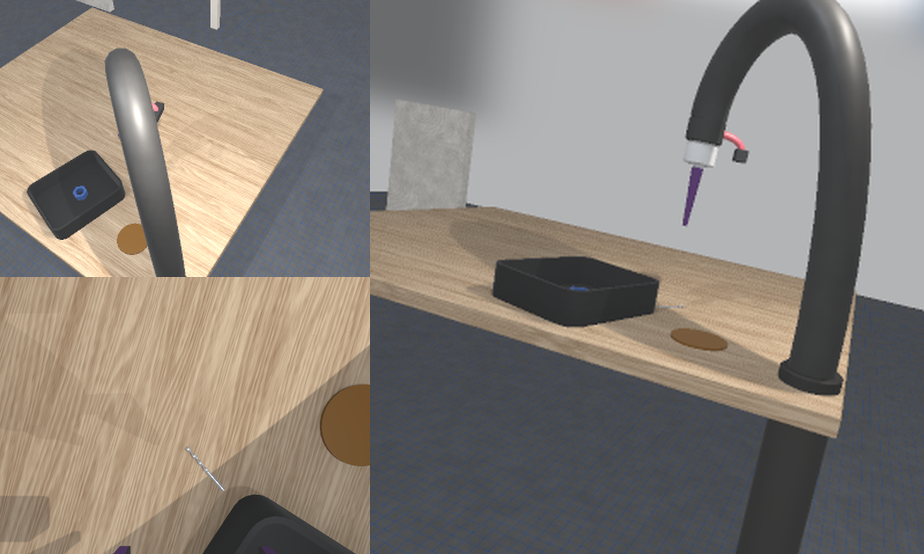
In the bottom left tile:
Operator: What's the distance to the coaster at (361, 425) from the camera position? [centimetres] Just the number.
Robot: 30.0
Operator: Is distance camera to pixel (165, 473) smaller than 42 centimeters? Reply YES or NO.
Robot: YES
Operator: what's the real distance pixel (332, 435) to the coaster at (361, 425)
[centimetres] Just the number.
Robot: 3.6
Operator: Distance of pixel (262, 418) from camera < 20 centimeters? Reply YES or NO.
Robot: NO
